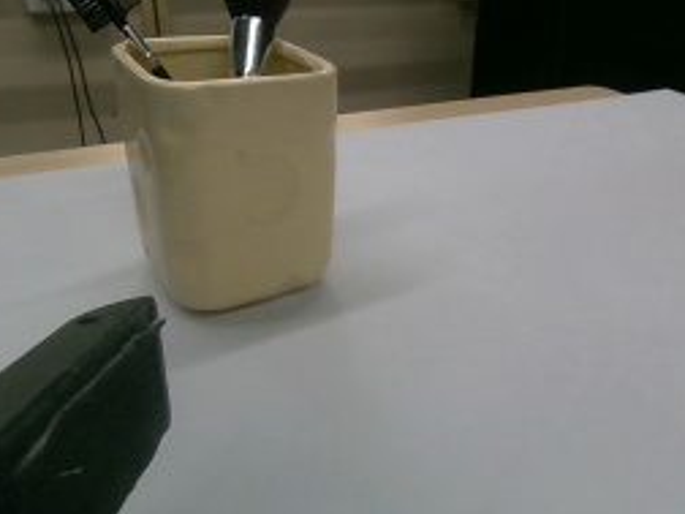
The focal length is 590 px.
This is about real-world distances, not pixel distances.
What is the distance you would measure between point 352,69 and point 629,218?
1.462 metres

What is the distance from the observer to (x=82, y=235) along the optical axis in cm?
34.4

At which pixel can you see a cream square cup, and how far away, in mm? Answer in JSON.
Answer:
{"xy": [229, 175], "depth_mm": 245}

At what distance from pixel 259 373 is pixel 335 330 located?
0.044m

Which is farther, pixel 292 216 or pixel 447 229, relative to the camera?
pixel 447 229

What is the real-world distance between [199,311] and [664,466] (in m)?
0.209

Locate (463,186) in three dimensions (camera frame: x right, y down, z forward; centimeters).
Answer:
(8.8, -5.1, 42.5)

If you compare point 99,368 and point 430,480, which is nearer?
point 99,368

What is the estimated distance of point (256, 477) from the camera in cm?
20.4

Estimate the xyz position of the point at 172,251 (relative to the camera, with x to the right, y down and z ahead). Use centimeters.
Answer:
(-7.3, -0.2, 26.2)

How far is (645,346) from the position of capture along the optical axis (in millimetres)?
272

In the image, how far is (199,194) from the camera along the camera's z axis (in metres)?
0.244

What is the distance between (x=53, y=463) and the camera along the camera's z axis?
0.210 ft

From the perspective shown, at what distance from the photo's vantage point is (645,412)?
23.4 centimetres

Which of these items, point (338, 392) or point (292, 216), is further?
point (292, 216)

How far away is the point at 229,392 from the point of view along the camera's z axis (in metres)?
0.239

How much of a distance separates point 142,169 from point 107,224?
10.6cm

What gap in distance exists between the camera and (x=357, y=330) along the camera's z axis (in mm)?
276
